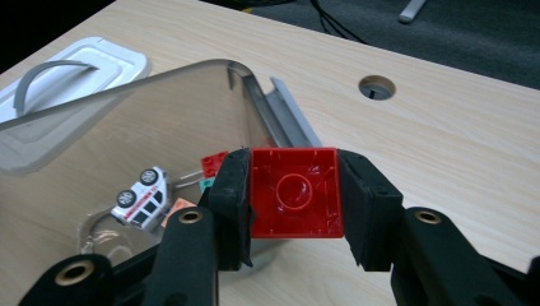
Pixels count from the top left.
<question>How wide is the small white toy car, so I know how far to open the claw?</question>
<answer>56 mm</answer>
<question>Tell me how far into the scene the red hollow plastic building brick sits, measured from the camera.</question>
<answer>100 mm</answer>
